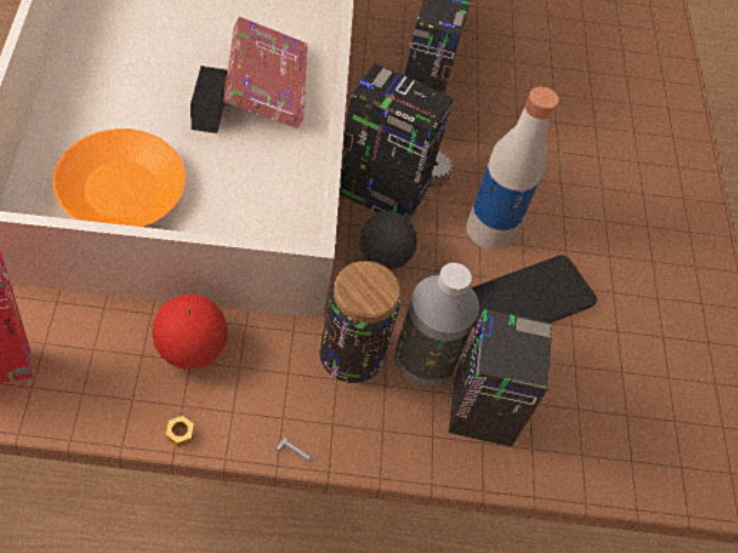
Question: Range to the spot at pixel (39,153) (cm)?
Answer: 115.6 cm.

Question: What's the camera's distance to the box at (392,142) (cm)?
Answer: 107.1 cm.

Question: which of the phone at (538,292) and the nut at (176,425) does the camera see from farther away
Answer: The phone.

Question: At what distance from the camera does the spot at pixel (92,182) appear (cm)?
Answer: 113.9 cm.

